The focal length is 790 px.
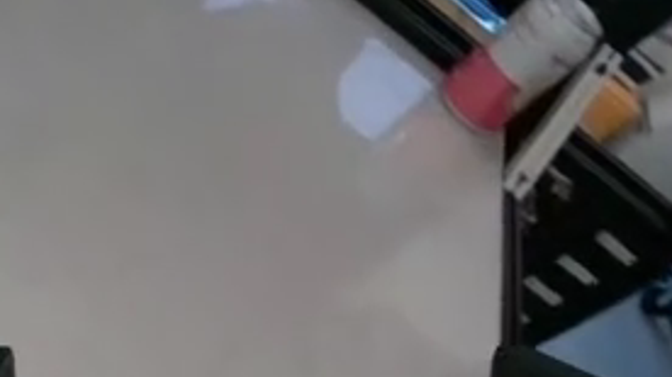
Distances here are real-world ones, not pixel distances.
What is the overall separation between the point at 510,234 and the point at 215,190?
29.5cm

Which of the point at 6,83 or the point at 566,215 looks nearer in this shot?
the point at 6,83

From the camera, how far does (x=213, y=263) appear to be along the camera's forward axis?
420 mm

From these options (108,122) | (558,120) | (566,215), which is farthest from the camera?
(566,215)

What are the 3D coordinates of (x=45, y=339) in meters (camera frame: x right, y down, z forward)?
(-0.125, 0.065, 0.321)

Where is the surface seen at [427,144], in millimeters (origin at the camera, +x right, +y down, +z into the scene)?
(70, -34, 670)

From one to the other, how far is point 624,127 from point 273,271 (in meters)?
3.567

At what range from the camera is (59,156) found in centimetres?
39.0

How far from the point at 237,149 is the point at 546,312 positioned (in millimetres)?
537

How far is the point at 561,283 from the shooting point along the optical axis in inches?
35.12

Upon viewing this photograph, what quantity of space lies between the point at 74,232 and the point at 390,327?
0.211m

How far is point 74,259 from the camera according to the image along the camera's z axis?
1.173ft

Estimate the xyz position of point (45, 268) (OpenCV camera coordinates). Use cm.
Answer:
(-13.3, 3.6, 34.3)

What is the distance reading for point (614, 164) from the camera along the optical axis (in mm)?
876

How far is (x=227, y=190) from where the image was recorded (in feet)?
1.525

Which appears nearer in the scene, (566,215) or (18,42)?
(18,42)

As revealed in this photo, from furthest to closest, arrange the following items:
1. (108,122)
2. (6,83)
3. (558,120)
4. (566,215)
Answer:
1. (566,215)
2. (558,120)
3. (108,122)
4. (6,83)

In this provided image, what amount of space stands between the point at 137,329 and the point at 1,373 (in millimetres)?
274

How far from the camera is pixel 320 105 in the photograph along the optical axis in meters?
0.596

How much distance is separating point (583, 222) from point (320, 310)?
470mm

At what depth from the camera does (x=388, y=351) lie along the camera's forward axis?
476 millimetres

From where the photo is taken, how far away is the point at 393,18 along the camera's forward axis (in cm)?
76.6
